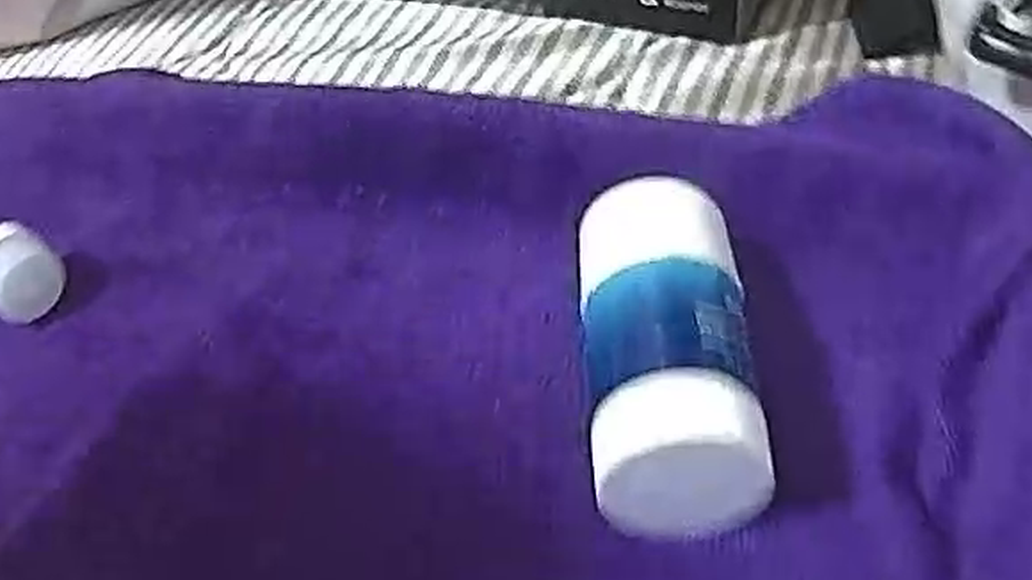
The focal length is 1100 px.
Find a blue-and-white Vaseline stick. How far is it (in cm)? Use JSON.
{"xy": [668, 346], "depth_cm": 22.0}
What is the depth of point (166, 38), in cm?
37.7
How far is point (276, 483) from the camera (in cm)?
24.4
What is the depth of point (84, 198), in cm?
30.1
